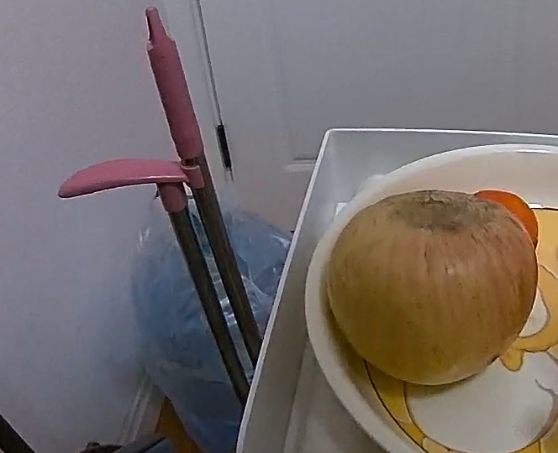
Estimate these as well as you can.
Operator: what is distance of the white tray at x=276, y=353 to the camera
Answer in cm. Tell me briefly.
Robot: Close to 21.2 cm.
Operator: What depth does the camera see the spot at x=139, y=33 at? Answer in cm. Tell me briefly.
Robot: That's 111.4 cm.
Operator: Looking at this photo, what's the depth of the spot at x=142, y=154? Answer in cm. Tell me briefly.
Robot: 115.9 cm.
Operator: What's farther from the viewpoint: the spot at x=218, y=320 or the spot at x=476, y=5? Tell me briefly.
Robot: Looks like the spot at x=476, y=5.
Operator: closest to cam between the spot at x=258, y=161 and the spot at x=123, y=314? Tell me briefly.
Robot: Pretty sure it's the spot at x=123, y=314.
